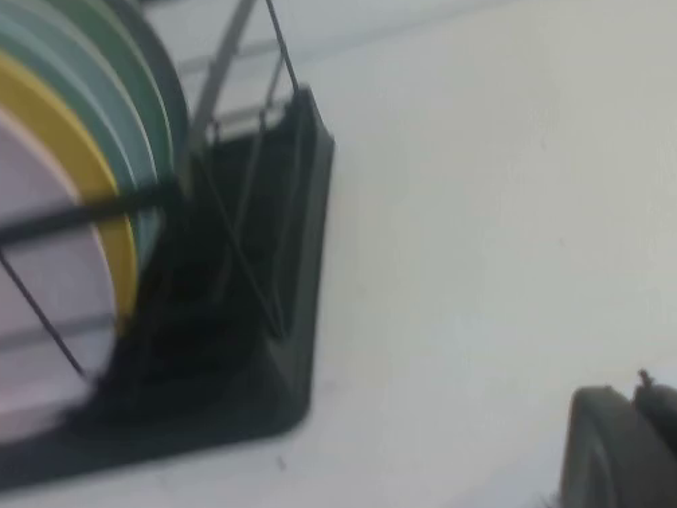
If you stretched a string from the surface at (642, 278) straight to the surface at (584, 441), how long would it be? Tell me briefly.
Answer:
Around 0.230 m.
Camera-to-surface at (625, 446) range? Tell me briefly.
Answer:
Roughly 0.094 m.
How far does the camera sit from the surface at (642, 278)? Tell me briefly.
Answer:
Close to 0.322 m.
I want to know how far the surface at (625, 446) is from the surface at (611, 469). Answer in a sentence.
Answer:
They're about 0.004 m apart.
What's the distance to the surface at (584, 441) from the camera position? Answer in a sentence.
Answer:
Its depth is about 0.109 m.
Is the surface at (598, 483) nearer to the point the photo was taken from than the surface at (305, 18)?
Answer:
yes
